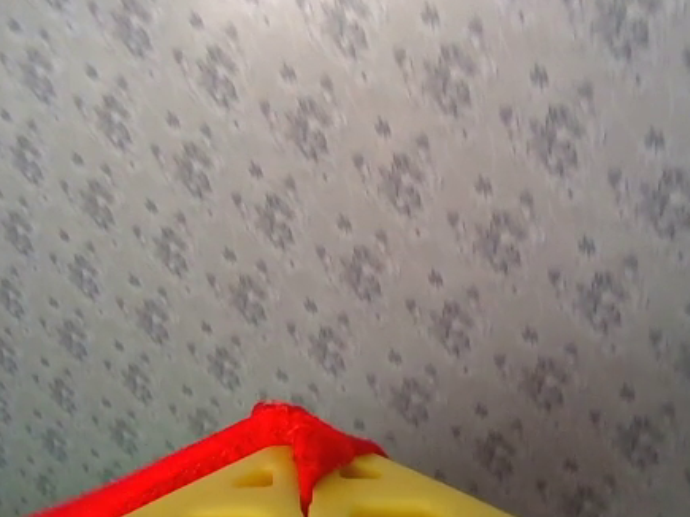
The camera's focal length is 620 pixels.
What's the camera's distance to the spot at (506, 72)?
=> 437 mm
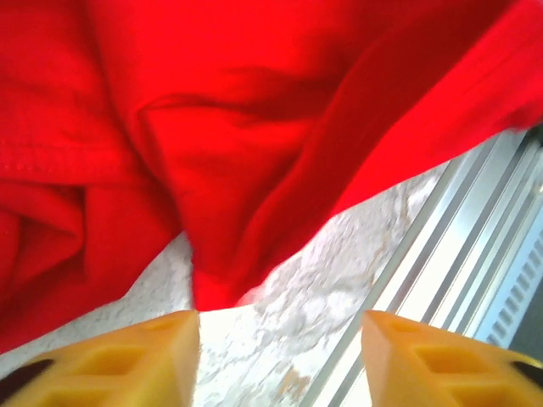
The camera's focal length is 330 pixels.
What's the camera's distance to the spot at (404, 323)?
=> 81 mm
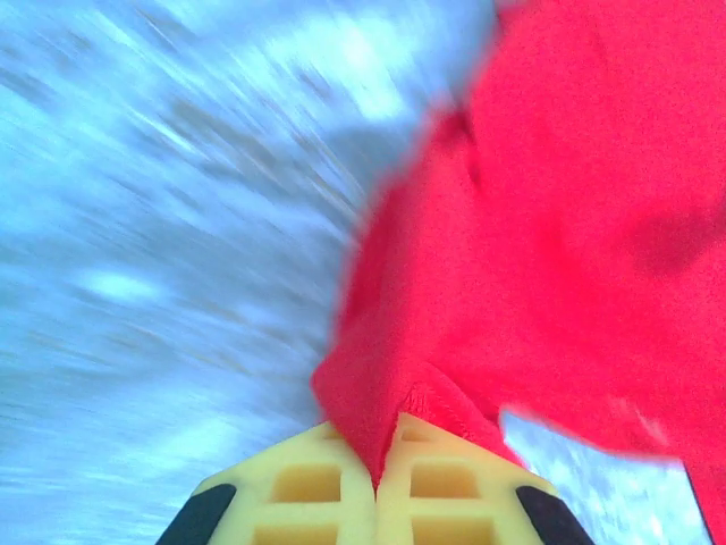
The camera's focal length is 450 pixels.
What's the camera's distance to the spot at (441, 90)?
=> 248 mm
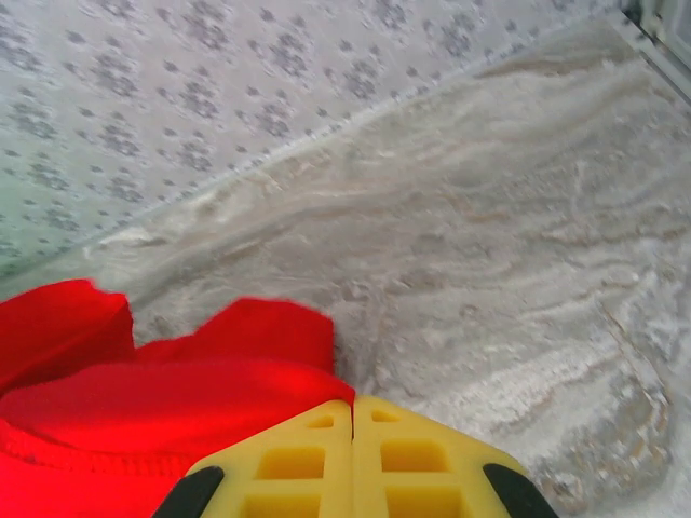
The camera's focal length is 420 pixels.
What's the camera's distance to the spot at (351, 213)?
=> 444 mm
